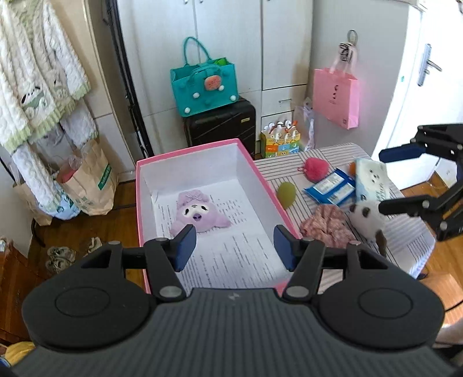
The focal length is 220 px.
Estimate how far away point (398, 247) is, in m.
0.35
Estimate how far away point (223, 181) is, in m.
0.49
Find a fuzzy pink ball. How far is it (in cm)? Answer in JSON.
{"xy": [315, 168], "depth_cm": 47.6}
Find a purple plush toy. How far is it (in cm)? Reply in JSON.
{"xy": [195, 210], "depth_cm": 39.0}
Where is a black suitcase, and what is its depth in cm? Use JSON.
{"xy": [232, 121], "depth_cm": 102.6}
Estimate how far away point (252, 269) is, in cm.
34.4
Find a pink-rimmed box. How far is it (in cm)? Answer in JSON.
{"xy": [222, 169], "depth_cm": 46.4}
